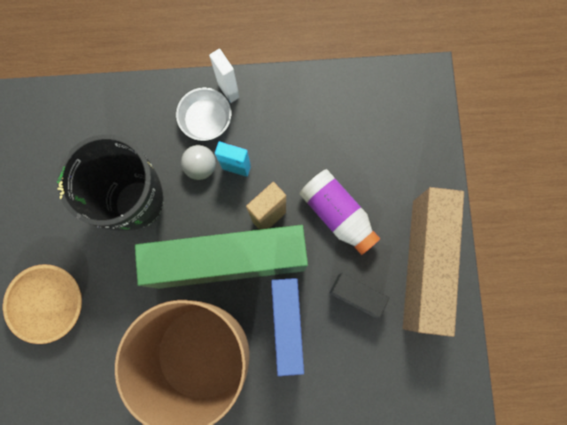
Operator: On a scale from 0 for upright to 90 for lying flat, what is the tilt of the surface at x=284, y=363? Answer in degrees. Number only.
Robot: 90
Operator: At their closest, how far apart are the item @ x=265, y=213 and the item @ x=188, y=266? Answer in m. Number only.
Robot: 0.009
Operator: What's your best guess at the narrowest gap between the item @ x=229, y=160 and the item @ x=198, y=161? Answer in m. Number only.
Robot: 0.007
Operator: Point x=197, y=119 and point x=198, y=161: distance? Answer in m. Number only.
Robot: 0.077
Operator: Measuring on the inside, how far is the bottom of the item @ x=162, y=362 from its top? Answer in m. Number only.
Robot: 0.151
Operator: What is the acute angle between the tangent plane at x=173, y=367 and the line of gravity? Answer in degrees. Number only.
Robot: 90
